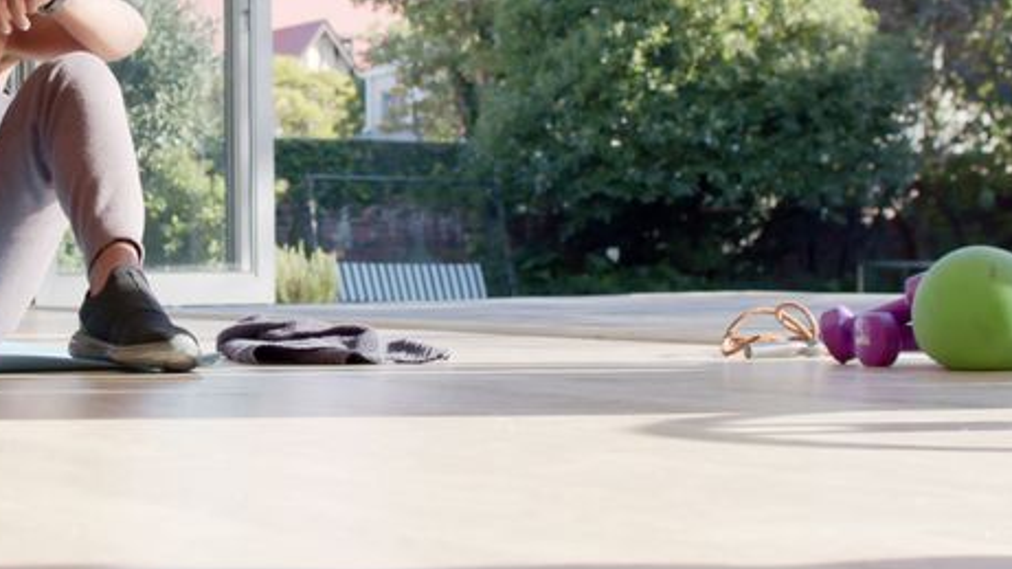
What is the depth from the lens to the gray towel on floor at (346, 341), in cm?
310.7
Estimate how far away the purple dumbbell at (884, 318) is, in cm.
303.5
